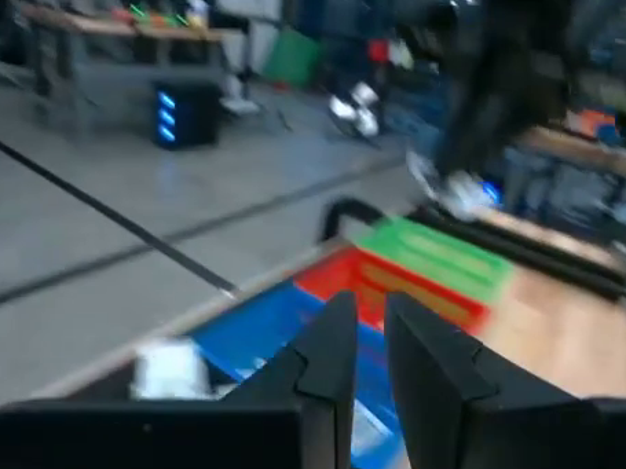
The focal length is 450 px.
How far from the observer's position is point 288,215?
266.8cm

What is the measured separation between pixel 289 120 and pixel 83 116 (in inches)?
80.11

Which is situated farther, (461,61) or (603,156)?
(603,156)

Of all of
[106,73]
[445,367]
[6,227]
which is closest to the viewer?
[445,367]

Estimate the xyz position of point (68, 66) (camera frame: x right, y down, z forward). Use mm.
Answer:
(-1638, -1126, 3035)

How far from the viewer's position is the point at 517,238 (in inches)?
26.38

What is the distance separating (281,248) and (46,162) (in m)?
1.705

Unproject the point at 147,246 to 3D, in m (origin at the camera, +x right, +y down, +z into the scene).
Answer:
(-0.778, 0.058, 2.139)

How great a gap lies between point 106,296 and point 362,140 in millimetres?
3095

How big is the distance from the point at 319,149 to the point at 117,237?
217.8 centimetres

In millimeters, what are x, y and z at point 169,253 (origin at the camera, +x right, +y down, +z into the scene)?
(-667, 90, 2113)

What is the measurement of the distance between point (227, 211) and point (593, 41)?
2.479 metres

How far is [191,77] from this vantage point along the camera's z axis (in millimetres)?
3546

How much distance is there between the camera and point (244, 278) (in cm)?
200.9

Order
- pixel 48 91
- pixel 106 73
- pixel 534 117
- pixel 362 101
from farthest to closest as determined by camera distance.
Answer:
pixel 362 101 > pixel 48 91 > pixel 106 73 > pixel 534 117

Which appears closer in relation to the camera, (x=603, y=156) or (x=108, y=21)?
(x=603, y=156)

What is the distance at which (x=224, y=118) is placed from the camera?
4281 millimetres

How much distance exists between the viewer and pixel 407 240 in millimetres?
570

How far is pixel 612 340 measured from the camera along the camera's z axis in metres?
0.486

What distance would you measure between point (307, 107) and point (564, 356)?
4.926 metres

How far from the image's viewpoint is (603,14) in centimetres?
22.0

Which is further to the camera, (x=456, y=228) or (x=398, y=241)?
(x=456, y=228)

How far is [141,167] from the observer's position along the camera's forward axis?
3024mm
